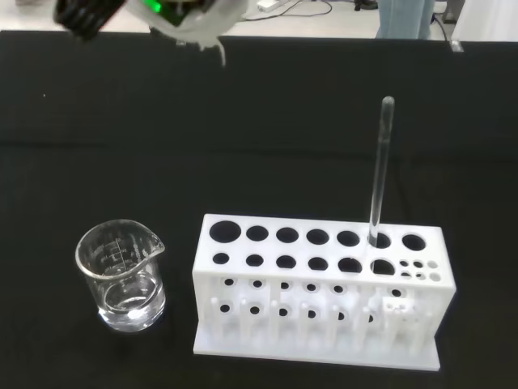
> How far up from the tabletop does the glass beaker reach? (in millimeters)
95 mm
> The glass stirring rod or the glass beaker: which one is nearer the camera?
the glass stirring rod
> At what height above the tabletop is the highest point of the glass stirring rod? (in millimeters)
243 mm
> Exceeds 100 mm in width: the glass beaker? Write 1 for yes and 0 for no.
0
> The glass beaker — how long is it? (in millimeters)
111 mm
